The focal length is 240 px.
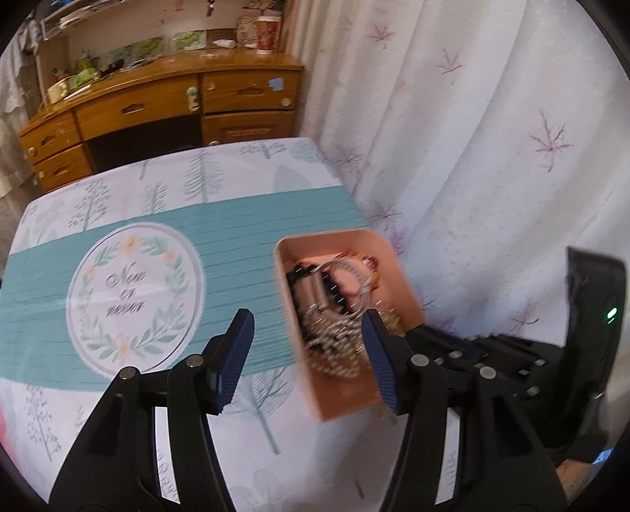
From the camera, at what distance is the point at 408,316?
9.58 inches

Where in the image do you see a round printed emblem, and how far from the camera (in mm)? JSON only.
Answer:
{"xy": [134, 295], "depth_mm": 222}

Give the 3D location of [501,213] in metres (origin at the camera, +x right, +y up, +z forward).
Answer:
(0.252, 0.045, 0.241)

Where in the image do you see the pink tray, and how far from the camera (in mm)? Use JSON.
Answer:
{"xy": [327, 238], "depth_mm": 268}

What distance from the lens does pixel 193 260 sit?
10.42 inches

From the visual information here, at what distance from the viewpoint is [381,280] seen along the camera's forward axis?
289mm

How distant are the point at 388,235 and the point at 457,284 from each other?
0.853 ft

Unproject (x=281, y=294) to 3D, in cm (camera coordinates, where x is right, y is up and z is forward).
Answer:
(-3.0, -5.2, 26.1)

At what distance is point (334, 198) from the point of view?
0.37m

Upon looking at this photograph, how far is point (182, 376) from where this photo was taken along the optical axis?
0.213ft

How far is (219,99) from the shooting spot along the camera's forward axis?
673 millimetres

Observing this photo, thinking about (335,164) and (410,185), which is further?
(335,164)

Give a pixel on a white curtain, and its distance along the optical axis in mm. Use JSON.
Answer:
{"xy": [472, 158], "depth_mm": 258}

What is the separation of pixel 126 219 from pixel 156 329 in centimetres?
17.8

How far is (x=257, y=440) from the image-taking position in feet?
0.55

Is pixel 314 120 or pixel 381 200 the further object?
pixel 314 120

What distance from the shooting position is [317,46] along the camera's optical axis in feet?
1.94

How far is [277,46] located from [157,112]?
555 millimetres

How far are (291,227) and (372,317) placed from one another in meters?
0.23

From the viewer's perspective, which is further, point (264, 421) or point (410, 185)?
point (410, 185)

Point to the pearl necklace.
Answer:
[334,347]
